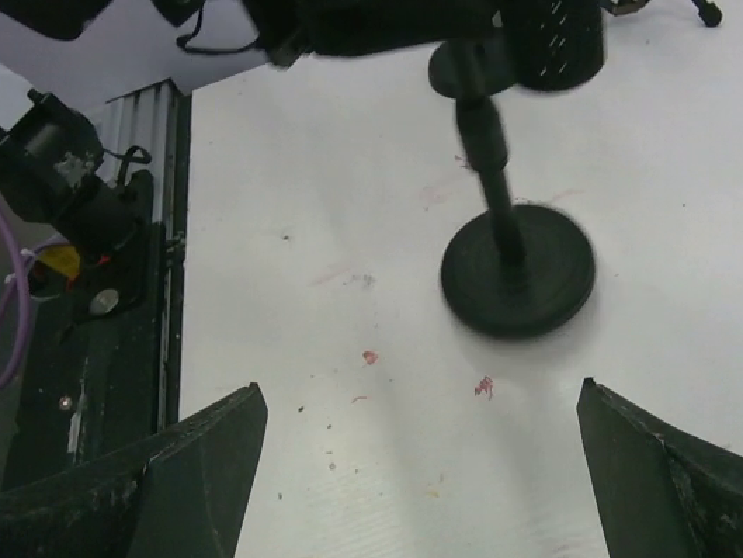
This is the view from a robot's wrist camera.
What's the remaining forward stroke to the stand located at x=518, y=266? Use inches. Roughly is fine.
Close to 8in.
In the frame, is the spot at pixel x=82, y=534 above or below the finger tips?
The spot at pixel x=82, y=534 appears below the finger tips in the frame.
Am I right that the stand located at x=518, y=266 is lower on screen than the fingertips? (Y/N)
N.
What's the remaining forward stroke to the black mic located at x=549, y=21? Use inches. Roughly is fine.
Close to 5in.
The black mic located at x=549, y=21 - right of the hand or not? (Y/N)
Y
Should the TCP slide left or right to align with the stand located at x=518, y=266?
For the stand located at x=518, y=266, it's right.
